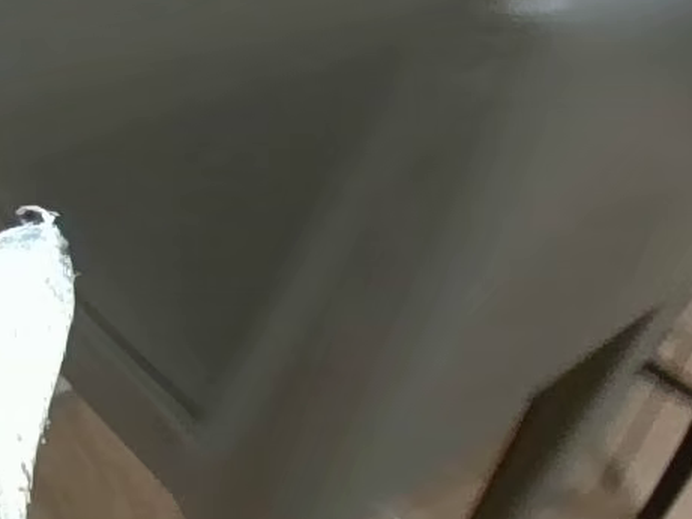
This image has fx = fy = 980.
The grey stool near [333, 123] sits 0.518 m from the camera.
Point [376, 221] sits 0.251 m from the camera.
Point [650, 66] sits 0.257 m from the camera.
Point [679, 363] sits 1.360 m from the camera.
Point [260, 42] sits 0.555 m from the camera.
